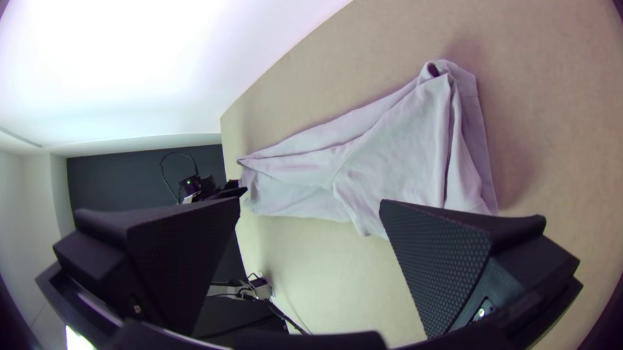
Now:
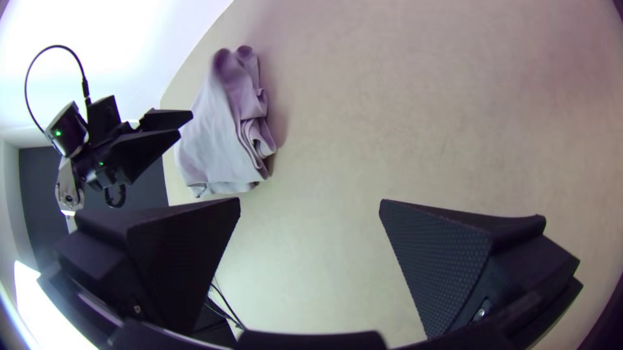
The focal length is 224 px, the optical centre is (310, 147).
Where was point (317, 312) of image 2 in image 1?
[376, 324]
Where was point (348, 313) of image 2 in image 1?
[401, 327]
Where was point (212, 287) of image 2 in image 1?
[276, 294]
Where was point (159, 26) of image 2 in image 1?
[219, 63]
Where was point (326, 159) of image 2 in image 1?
hidden
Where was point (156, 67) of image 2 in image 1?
[216, 93]
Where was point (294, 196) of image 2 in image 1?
[370, 242]
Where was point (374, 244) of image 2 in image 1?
hidden
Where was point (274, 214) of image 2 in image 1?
[351, 251]
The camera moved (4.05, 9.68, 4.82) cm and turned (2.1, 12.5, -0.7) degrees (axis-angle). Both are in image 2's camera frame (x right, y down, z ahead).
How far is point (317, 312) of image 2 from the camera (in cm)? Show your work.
Match in image 1: (376, 324)
Lens distortion: too large to triangulate
Depth ≈ 25.3 cm
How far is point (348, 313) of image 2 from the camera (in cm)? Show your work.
Match in image 1: (401, 327)
Lens distortion: too large to triangulate
Depth ≈ 21.8 cm
